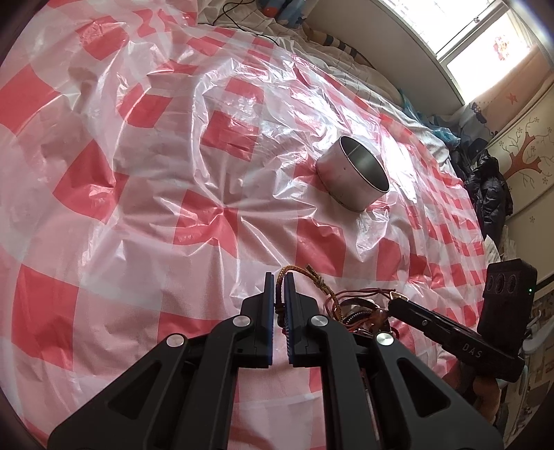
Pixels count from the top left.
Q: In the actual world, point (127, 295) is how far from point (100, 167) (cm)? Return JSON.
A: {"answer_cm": 10.6}
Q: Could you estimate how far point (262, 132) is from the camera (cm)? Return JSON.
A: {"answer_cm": 23.4}
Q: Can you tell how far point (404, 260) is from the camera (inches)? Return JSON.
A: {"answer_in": 10.5}
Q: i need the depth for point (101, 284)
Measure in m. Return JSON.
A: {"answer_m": 0.093}
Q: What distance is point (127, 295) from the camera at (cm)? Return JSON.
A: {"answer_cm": 10.2}
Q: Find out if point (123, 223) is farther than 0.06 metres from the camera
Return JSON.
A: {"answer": true}
